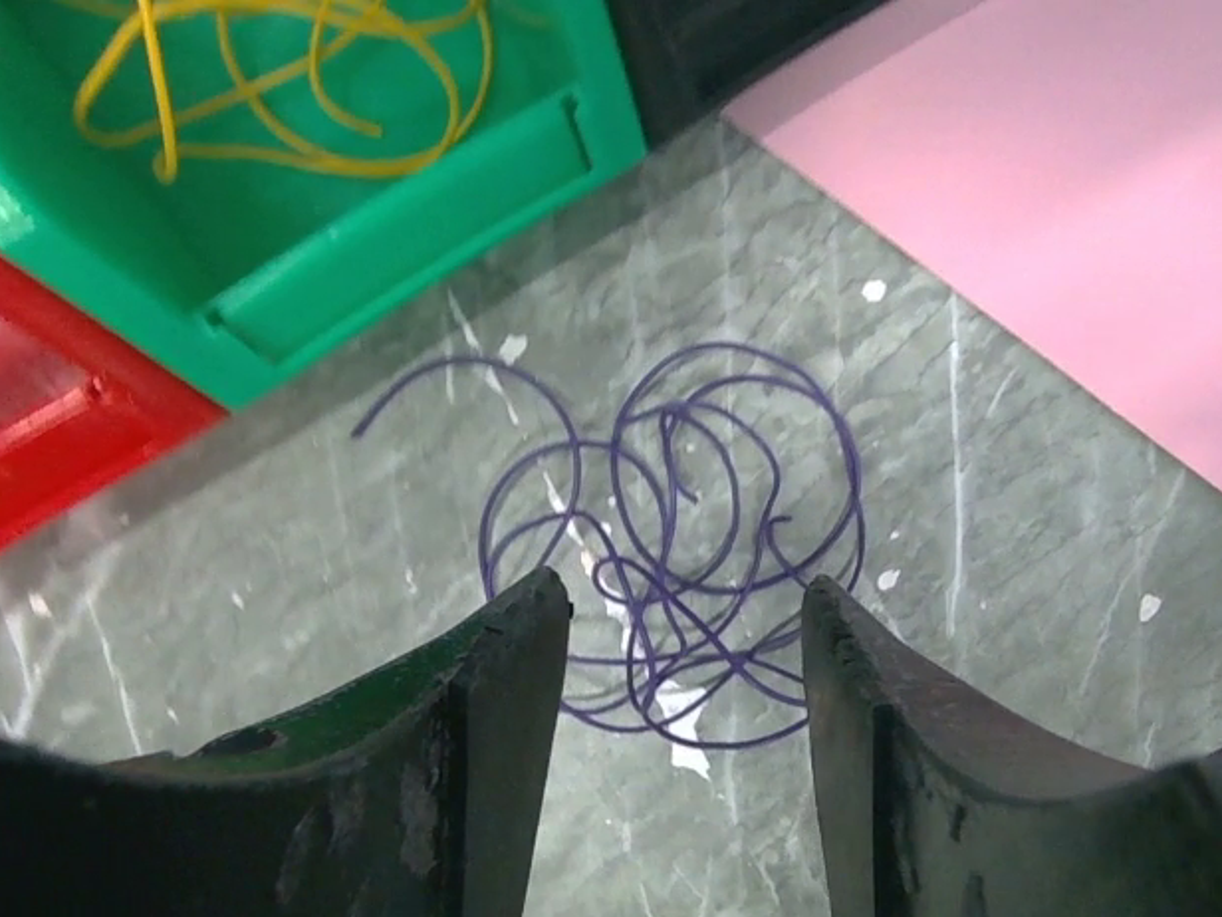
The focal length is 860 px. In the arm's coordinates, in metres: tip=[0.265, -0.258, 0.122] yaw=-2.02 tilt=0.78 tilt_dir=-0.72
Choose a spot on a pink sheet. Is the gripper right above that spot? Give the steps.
Pink sheet: pixel (1131, 159)
Spot straight below the gripper: (604, 485)
Error right in the image ≈ 0.174 m
Error up in the image ≈ 0.104 m
Image right, in the arm's axes = (cos(yaw), sin(yaw)) = (cos(-2.02), sin(-2.02)) = (-0.434, -0.901)
Image up, in the arm's axes = (-sin(yaw), cos(yaw)) = (0.901, -0.434)
Move = error right × image right + error up × image up = 0.174 × (-0.434, -0.901) + 0.104 × (0.901, -0.434) = (0.018, -0.202) m
New position = tip + move = (0.265, -0.258) + (0.018, -0.202) = (0.283, -0.460) m
Length of the move = √(0.018² + (-0.202)²) = 0.203 m
Lined up (within 0.02 m)? 0.203 ≥ 0.02, so no
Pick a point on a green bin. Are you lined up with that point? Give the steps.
Green bin: pixel (260, 223)
Spot straight below the gripper: (604, 485)
Error right in the image ≈ -0.090 m
Error up in the image ≈ 0.073 m
Image right, in the arm's axes = (cos(yaw), sin(yaw)) = (cos(-2.02), sin(-2.02)) = (-0.434, -0.901)
Image up, in the arm's axes = (-sin(yaw), cos(yaw)) = (0.901, -0.434)
Move = error right × image right + error up × image up = -0.090 × (-0.434, -0.901) + 0.073 × (0.901, -0.434) = (0.105, 0.049) m
New position = tip + move = (0.265, -0.258) + (0.105, 0.049) = (0.370, -0.209) m
Length of the move = √(0.105² + 0.049²) = 0.116 m
Lined up (within 0.02 m)? 0.116 ≥ 0.02, so no
